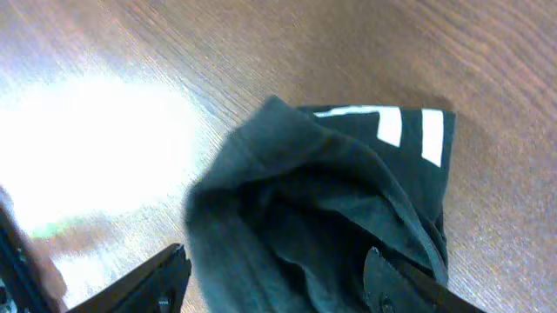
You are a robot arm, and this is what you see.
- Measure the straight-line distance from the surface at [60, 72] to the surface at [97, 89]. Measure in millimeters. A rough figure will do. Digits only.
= 68
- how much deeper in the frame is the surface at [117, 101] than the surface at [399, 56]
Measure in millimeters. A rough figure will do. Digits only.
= 91
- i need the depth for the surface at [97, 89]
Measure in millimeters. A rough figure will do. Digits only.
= 322
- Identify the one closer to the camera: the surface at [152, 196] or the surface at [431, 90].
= surface at [431, 90]
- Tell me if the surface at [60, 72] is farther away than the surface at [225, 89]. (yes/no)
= yes
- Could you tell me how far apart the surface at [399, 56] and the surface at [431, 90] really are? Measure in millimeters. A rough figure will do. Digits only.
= 36
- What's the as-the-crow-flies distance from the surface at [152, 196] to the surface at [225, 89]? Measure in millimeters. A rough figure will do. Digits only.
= 135
